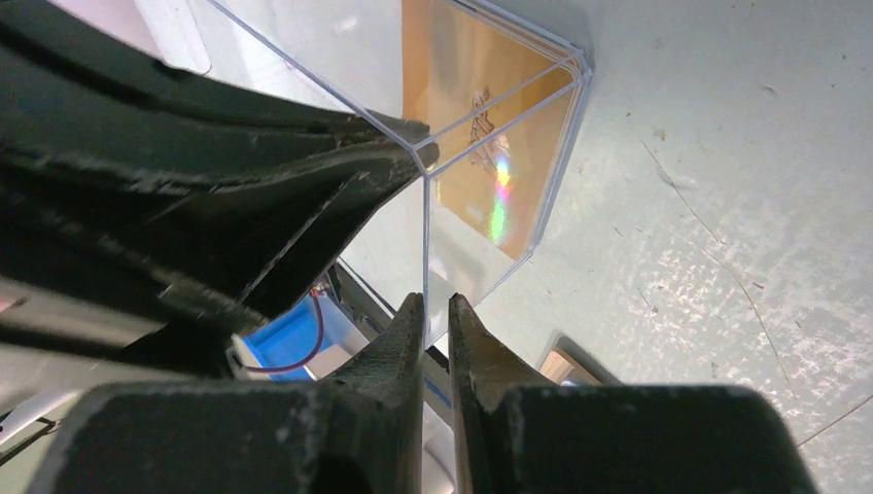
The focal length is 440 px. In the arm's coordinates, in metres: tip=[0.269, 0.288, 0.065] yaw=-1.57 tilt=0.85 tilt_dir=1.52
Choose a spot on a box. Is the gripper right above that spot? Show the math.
Box: pixel (438, 62)
Going straight down, the gripper lands at: (538, 227)
Gap right in the picture ~ -0.049 m
Gap up in the picture ~ 0.051 m
Picture right, in the arm's axes = (cos(yaw), sin(yaw)) = (cos(-1.57), sin(-1.57)) = (0.001, -1.000)
Picture up, in the arm's axes = (-sin(yaw), cos(yaw)) = (1.000, 0.001)
Move = gap right * picture right + gap up * picture up = -0.049 * (0.001, -1.000) + 0.051 * (1.000, 0.001) = (0.051, 0.049) m
Goal = tip + move = (0.269, 0.288) + (0.051, 0.049) = (0.320, 0.337) m
Distance to move = sqrt(0.051**2 + 0.049**2) = 0.071 m
Lined up (within 0.02 m)? 0.071 >= 0.02, so no
